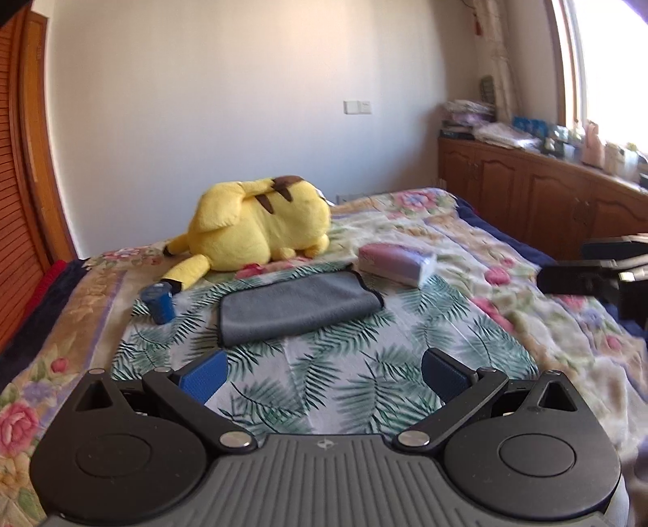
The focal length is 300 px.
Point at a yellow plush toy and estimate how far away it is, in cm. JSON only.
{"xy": [241, 223], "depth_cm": 72.7}
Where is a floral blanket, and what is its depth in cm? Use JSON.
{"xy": [568, 333], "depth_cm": 45.2}
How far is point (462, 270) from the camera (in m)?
0.700
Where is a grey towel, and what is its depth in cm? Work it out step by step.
Pixel: (298, 306)
Edges: (219, 324), (369, 290)
Span in the image = sqrt((369 - 219)^2 + (324 - 290)^2) = 154 px
True span ≈ 28.4 cm
Distance = focal length * true span / span in the image = 300 * 28.4 / 154 = 55.3 cm
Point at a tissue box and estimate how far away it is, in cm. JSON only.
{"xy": [410, 266], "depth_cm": 59.7}
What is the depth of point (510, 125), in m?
1.418
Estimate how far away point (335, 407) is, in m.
0.365
